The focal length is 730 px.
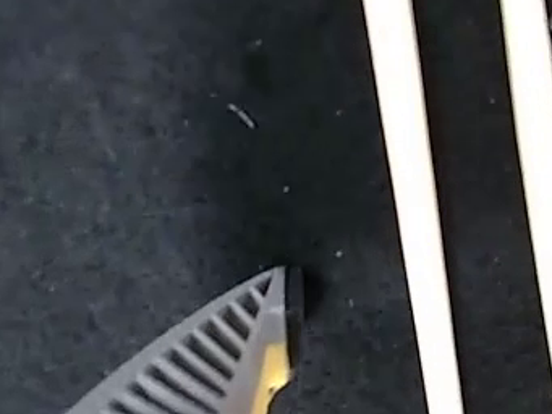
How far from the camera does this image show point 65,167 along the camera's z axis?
104mm

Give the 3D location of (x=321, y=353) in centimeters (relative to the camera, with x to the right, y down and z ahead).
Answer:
(0.7, 2.4, 11.9)

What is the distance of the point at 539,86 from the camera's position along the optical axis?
9.3cm

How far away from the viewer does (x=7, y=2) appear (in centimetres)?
9.2

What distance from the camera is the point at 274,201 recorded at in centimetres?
10.5

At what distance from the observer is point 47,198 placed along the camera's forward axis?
10.6cm

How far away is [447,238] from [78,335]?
0.059 meters

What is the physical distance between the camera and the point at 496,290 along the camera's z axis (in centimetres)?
11.1

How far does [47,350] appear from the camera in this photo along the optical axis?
12.1 cm

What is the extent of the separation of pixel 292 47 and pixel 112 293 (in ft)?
0.157

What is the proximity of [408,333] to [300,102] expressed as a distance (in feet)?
0.142

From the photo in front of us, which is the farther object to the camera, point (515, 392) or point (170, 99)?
point (515, 392)

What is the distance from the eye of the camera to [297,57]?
0.306 ft

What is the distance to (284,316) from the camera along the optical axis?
4.11 inches

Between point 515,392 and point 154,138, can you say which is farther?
point 515,392

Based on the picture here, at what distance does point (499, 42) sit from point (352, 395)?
64 mm

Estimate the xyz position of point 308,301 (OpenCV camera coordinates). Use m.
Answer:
(0.005, 0.015, 0.114)

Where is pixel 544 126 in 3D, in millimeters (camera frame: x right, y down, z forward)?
(36, -11, 97)

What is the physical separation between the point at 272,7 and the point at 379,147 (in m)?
0.024

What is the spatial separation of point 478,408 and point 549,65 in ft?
0.202
